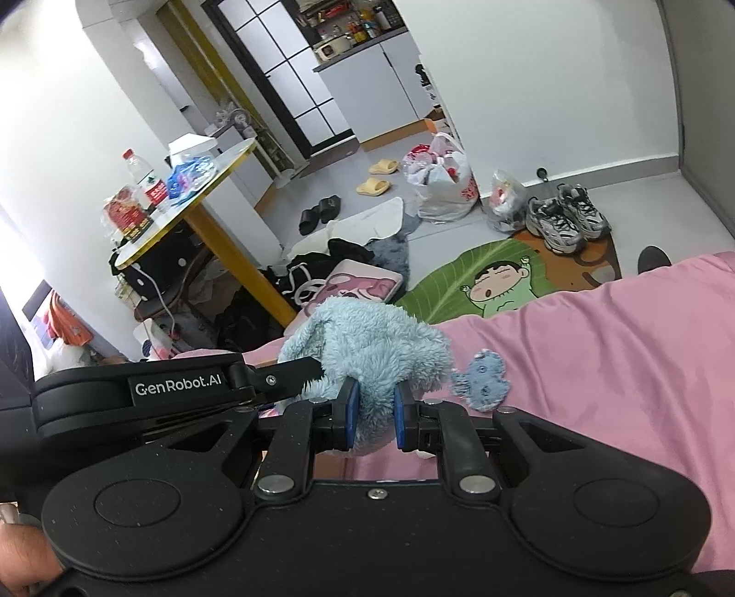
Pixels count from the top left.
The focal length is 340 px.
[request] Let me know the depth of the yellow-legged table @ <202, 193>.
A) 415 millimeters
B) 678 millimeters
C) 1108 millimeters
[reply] B
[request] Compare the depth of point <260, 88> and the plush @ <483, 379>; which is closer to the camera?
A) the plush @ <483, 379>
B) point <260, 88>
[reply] A
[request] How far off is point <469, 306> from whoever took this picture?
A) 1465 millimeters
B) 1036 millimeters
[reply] B
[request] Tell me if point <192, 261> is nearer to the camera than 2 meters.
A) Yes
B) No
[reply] A
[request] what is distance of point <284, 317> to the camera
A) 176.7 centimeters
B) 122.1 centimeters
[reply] B
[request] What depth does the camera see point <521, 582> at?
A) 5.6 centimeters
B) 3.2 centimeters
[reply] B
